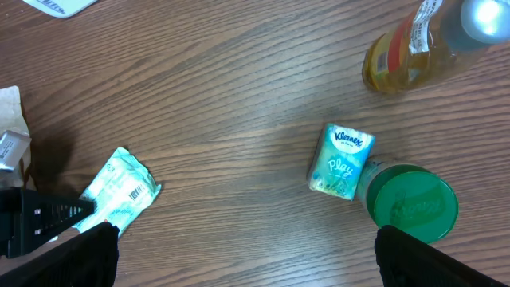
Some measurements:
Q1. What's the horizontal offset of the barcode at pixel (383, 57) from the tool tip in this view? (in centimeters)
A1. The left/right gap between the gripper fingers and the barcode at pixel (383, 57) measures 11.1 cm to the right.

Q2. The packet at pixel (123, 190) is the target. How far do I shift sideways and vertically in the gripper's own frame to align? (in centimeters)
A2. To line the gripper up with the packet at pixel (123, 190) in its own frame, it should move 16.9 cm to the left and 12.3 cm down.

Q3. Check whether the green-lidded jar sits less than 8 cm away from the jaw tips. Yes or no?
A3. No

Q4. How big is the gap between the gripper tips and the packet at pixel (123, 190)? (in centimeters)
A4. The packet at pixel (123, 190) is located 29.3 cm from the end effector's fingertips.

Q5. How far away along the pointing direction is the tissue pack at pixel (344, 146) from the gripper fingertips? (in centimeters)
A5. The remaining forward travel before the fingers are even with the tissue pack at pixel (344, 146) is 16.9 cm.

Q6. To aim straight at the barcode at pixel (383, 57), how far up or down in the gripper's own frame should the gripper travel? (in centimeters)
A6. The up/down offset of the barcode at pixel (383, 57) from the tool axis, in the gripper's own frame, is 4.6 cm up.

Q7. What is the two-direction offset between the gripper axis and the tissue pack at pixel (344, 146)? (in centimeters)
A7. The alignment correction needed for the tissue pack at pixel (344, 146) in the gripper's own frame is 9.3 cm to the right and 4.3 cm down.

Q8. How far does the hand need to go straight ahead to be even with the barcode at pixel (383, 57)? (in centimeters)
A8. In the gripper's forward direction, the gap from the tips to the barcode at pixel (383, 57) measures 16.0 cm.

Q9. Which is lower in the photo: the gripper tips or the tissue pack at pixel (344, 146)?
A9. In the photo, the gripper tips appear lower than the tissue pack at pixel (344, 146).

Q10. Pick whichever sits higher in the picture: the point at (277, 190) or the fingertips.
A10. The point at (277, 190) is higher in the picture.

